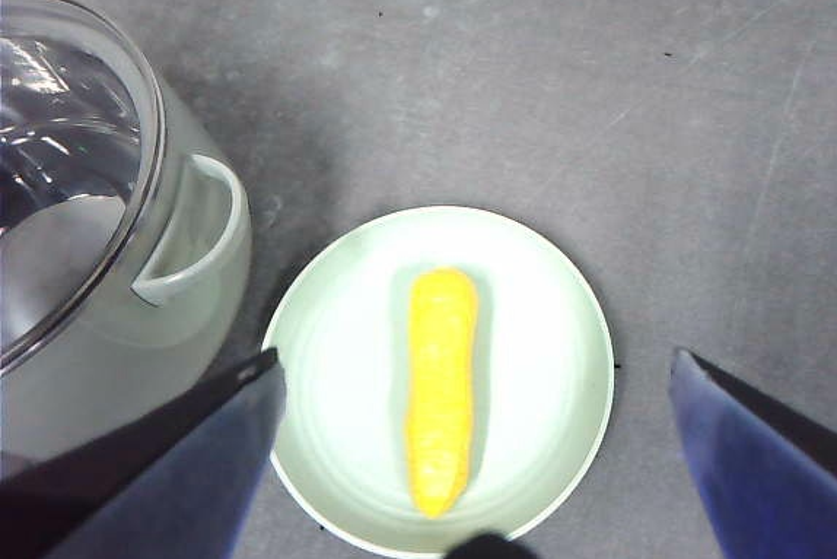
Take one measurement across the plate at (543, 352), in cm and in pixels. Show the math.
True size ≈ 19.2 cm
Edges: (429, 208), (451, 546)
Size in the image = √((451 - 429)² + (546 - 208)²) = 339 px
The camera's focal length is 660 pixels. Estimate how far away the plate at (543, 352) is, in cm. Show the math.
Depth = focal length · true size / size in the image = 660 · 19.2 / 339 = 37.4 cm
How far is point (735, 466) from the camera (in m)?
0.106
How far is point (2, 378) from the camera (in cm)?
26.3
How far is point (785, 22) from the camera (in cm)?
49.8
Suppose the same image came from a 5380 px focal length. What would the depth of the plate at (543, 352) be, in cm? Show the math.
Depth = focal length · true size / size in the image = 5380 · 19.2 / 339 = 304.7 cm
